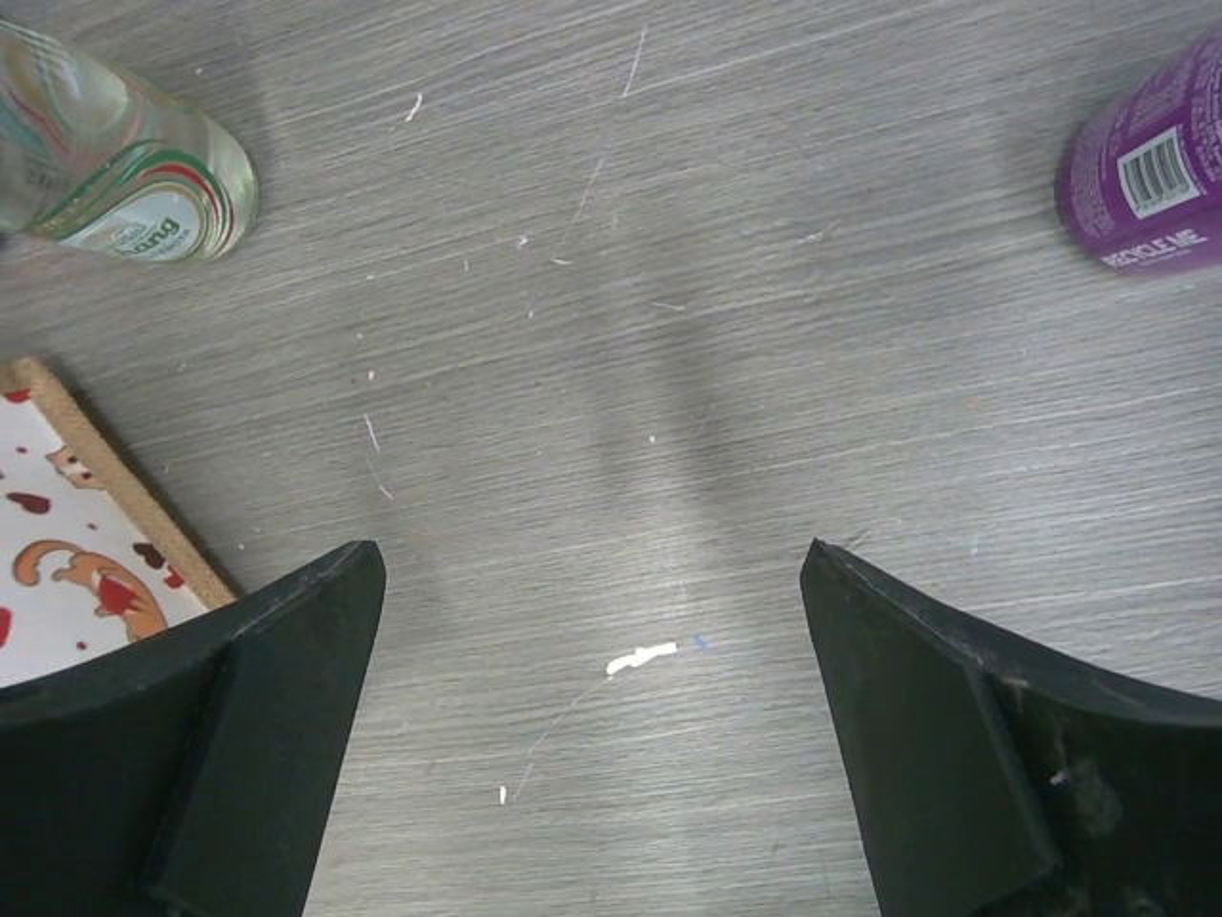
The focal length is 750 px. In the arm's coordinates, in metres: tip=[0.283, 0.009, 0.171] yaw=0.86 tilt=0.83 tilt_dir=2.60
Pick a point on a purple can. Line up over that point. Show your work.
Purple can: pixel (1138, 182)
Where the gripper would land: (667, 487)
Error right in the picture ≈ 0.141 m
Error up in the picture ≈ 0.097 m
Picture right, in the arm's axes = (cos(yaw), sin(yaw)) = (cos(0.86), sin(0.86)) = (0.652, 0.758)
Picture up, in the arm's axes = (-sin(yaw), cos(yaw)) = (-0.758, 0.652)
Move = error right × picture right + error up × picture up = 0.141 × (0.652, 0.758) + 0.097 × (-0.758, 0.652) = (0.018, 0.170) m
New position = tip + move = (0.283, 0.009) + (0.018, 0.170) = (0.301, 0.179) m
Distance to move = √(0.018² + 0.170²) = 0.171 m
Lined up to begin with (within 0.02 m)? 0.171 ≥ 0.02, so no
